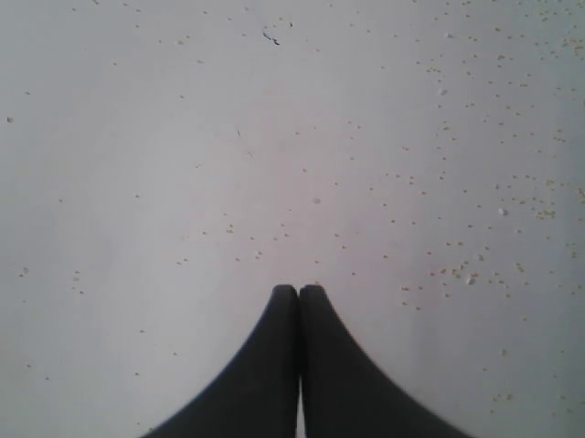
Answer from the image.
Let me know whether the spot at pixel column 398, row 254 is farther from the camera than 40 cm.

nope

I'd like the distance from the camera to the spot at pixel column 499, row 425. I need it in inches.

11 in

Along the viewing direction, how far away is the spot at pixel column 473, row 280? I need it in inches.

11 in

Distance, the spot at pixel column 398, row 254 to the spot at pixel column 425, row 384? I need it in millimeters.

81 mm

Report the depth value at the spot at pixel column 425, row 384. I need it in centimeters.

28 cm

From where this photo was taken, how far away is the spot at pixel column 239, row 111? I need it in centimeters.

31 cm

